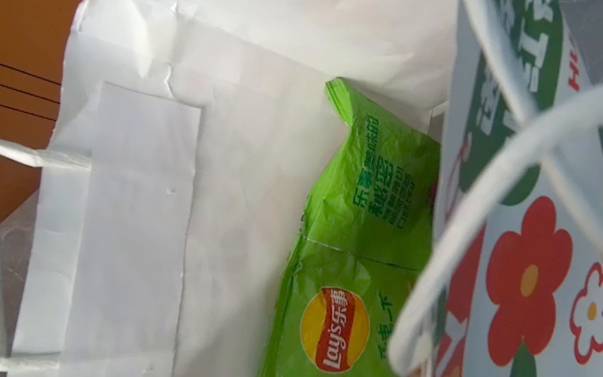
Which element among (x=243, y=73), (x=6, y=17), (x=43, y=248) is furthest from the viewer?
(x=6, y=17)

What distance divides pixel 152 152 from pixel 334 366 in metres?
0.126

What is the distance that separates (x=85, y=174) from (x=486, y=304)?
162 millimetres

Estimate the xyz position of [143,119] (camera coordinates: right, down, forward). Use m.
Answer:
(-0.061, -0.028, 0.208)

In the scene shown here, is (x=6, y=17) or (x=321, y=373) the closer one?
(x=321, y=373)

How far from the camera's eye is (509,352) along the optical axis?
106mm

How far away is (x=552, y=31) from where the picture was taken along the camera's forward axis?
10.5 centimetres

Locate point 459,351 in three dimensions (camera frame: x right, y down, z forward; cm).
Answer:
(3.3, 3.2, 9.2)

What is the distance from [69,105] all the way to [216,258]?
0.263 feet

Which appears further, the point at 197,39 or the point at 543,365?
the point at 197,39

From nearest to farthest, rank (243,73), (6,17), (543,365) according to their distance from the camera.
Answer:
(543,365) < (243,73) < (6,17)

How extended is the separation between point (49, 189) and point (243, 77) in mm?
84

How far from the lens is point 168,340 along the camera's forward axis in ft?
0.684

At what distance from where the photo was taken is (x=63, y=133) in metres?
0.202

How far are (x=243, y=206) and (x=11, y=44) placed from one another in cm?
54.0

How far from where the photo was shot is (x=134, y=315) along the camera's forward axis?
20.4cm

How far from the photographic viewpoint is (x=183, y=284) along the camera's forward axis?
21.4 cm

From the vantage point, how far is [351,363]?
239 millimetres

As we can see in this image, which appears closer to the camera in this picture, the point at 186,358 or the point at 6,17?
the point at 186,358

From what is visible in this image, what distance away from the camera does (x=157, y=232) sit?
211mm

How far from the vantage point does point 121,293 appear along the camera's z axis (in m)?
0.203

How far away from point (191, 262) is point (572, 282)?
156mm

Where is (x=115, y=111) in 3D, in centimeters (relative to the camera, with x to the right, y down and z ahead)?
(-7.0, -3.0, 20.4)
